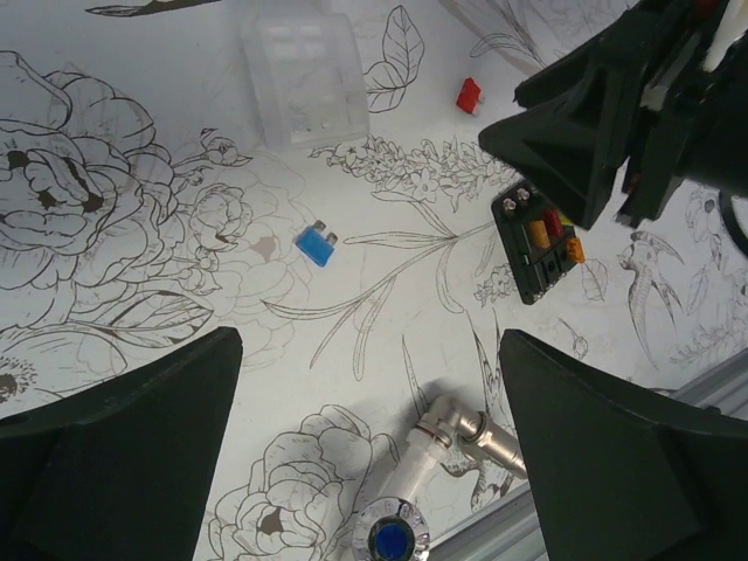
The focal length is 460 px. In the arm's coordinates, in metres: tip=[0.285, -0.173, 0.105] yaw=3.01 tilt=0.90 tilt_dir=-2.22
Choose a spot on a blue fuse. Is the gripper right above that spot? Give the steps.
Blue fuse: at (318, 246)
Going straight down, the gripper lands at: (258, 296)
Offset right in the picture ≈ 0.033 m
Offset up in the picture ≈ 0.025 m
Picture right, in the arm's axes = (cos(yaw), sin(yaw)) = (cos(3.01), sin(3.01)) = (-0.991, 0.131)
Picture up, in the arm's axes = (-sin(yaw), cos(yaw)) = (-0.131, -0.991)
Move = offset right × picture right + offset up × picture up = 0.033 × (-0.991, 0.131) + 0.025 × (-0.131, -0.991) = (-0.036, -0.020) m
New position = tip + move = (0.285, -0.173) + (-0.036, -0.020) = (0.249, -0.193) m
Length of the move = √((-0.036)² + (-0.020)²) = 0.041 m
Lined up (within 0.02 m)? 0.041 ≥ 0.02, so no
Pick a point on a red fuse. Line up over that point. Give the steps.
Red fuse: at (554, 227)
Going straight down, the gripper lands at: (258, 296)
Offset right in the picture ≈ 0.196 m
Offset up in the picture ≈ 0.034 m
Picture right, in the arm's axes = (cos(yaw), sin(yaw)) = (cos(3.01), sin(3.01)) = (-0.991, 0.131)
Picture up, in the arm's axes = (-sin(yaw), cos(yaw)) = (-0.131, -0.991)
Move = offset right × picture right + offset up × picture up = 0.196 × (-0.991, 0.131) + 0.034 × (-0.131, -0.991) = (-0.199, -0.008) m
New position = tip + move = (0.285, -0.173) + (-0.199, -0.008) = (0.086, -0.181) m
Length of the move = √((-0.199)² + (-0.008)²) = 0.199 m
Lined up to begin with (within 0.02 m)? 0.199 ≥ 0.02, so no
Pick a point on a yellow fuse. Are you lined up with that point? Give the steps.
Yellow fuse: at (575, 250)
Going straight down, the gripper lands at: (258, 296)
Offset right in the picture ≈ 0.223 m
Offset up in the picture ≈ 0.017 m
Picture right, in the arm's axes = (cos(yaw), sin(yaw)) = (cos(3.01), sin(3.01)) = (-0.991, 0.131)
Picture up, in the arm's axes = (-sin(yaw), cos(yaw)) = (-0.131, -0.991)
Move = offset right × picture right + offset up × picture up = 0.223 × (-0.991, 0.131) + 0.017 × (-0.131, -0.991) = (-0.223, 0.012) m
New position = tip + move = (0.285, -0.173) + (-0.223, 0.012) = (0.062, -0.161) m
Length of the move = √((-0.223)² + 0.012²) = 0.223 m
Lined up (within 0.02 m)? 0.223 ≥ 0.02, so no
